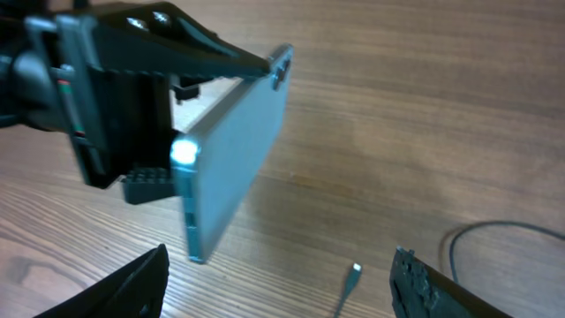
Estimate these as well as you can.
Looking at this photo, is the spot at pixel (252, 39) or the spot at pixel (166, 99) farther from where the picture was taken?
The spot at pixel (252, 39)
Given the spot at pixel (411, 190) and the spot at pixel (181, 152), return the one farther from the camera.
The spot at pixel (411, 190)
Distance of the spot at pixel (463, 229) from the lens? Report lengths in cm.
Approx. 34.4 cm
Distance of the spot at pixel (66, 183) from the lens? Report lengths in cm.
Approx. 48.6 cm
From the camera, how far is the spot at pixel (202, 128)? Report lengths in cm.
Approx. 10.2 cm
What distance is there between the spot at pixel (181, 152) and the spot at pixel (66, 183)? Report lengths in cm.
Approx. 51.4 cm
I need the actual distance from the spot at pixel (166, 99) to the spot at pixel (202, 128), not the on-screen one. Report lengths in cm.
Approx. 11.6 cm
Say how far the spot at pixel (411, 190) is from the spot at pixel (252, 39). Report lengths in cm.
Approx. 33.3 cm
